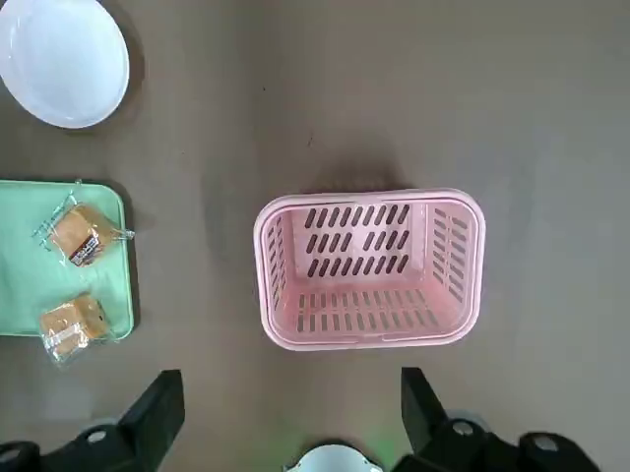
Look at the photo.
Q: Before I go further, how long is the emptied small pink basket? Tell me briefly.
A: That's around 10.7 in.
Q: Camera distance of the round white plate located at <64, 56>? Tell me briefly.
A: Maybe 21.2 in.
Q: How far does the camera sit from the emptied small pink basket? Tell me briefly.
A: Roughly 24.4 in.
